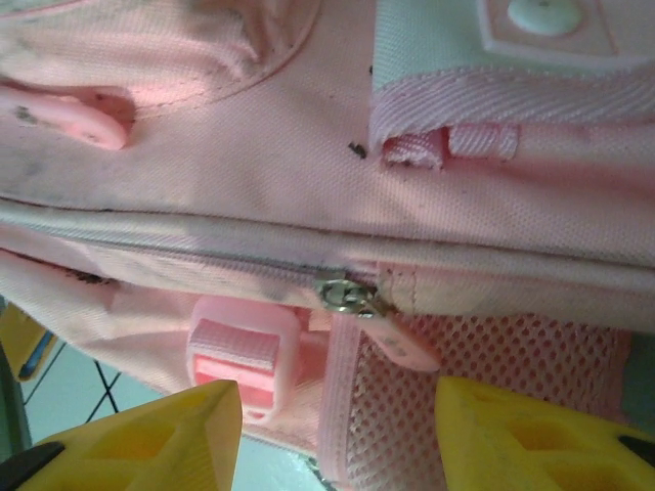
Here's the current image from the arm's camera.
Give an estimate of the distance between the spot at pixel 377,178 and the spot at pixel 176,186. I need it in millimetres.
It comes to 49 millimetres.
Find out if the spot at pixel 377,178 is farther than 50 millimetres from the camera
Yep
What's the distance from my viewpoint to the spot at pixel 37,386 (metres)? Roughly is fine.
0.39 metres or so.
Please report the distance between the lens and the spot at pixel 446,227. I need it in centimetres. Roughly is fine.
Close to 8 centimetres.
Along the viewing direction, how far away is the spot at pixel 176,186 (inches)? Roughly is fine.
Roughly 4 inches from the viewpoint.
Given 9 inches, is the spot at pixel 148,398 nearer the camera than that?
Nope
